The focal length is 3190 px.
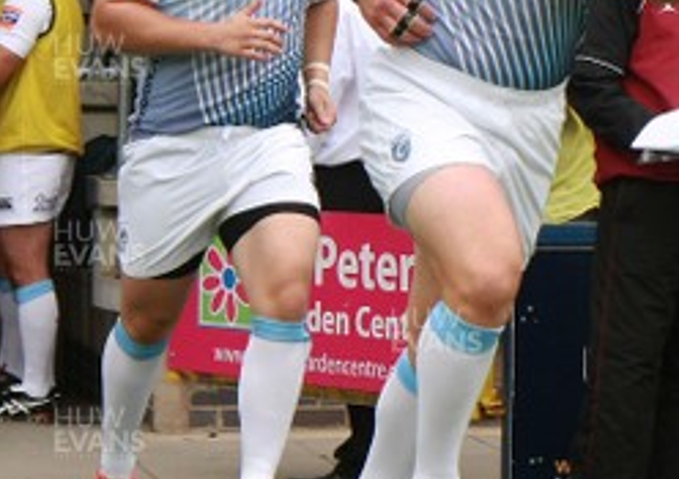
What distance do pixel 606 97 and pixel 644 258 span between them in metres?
0.54

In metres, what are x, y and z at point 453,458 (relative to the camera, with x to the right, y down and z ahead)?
(0.27, 0.52, 7.65)

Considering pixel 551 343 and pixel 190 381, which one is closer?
pixel 551 343

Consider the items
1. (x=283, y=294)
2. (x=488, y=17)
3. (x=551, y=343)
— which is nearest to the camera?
(x=488, y=17)

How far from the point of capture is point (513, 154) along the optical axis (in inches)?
304

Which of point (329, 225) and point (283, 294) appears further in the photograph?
point (329, 225)

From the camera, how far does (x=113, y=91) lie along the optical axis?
15699mm

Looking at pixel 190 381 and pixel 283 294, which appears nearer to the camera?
pixel 283 294

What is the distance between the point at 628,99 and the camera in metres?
10.2

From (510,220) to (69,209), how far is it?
816 centimetres

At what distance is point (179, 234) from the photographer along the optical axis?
9.46 meters

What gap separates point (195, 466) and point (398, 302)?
1.15 meters

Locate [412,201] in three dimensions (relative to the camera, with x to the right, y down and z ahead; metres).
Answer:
(0.17, -0.09, 7.52)

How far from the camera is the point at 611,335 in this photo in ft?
33.8

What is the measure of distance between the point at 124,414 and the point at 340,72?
7.65 feet

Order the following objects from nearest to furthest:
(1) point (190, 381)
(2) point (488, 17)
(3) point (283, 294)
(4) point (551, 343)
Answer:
(2) point (488, 17) → (3) point (283, 294) → (4) point (551, 343) → (1) point (190, 381)

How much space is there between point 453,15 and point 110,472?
263 cm

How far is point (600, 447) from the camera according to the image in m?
10.2

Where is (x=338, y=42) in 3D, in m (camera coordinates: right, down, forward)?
(-0.01, -0.72, 11.70)

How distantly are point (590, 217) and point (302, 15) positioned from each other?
7.81 feet

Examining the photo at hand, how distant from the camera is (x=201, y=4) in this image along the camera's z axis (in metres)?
9.60

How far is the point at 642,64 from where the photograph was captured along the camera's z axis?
406 inches

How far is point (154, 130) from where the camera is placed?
9.59 m
